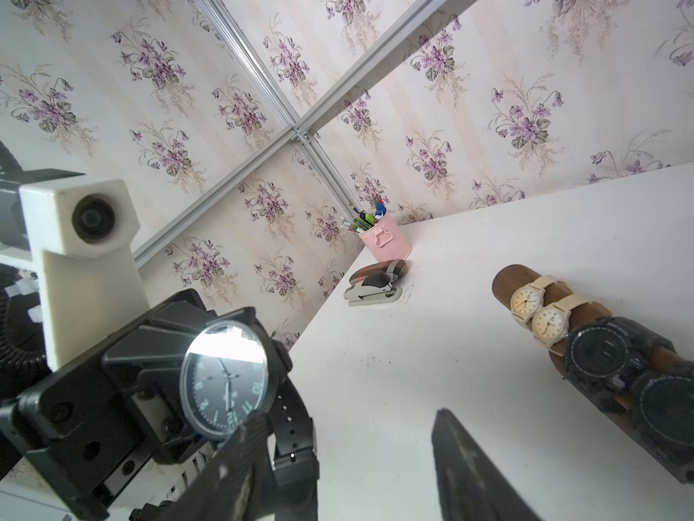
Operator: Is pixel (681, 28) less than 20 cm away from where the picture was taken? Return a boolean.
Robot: false
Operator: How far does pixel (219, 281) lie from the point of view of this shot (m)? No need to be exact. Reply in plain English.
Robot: Pixel (219, 281) is at a depth of 0.73 m.
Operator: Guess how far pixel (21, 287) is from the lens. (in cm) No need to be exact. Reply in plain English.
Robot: The distance between the lens and pixel (21, 287) is 16 cm.
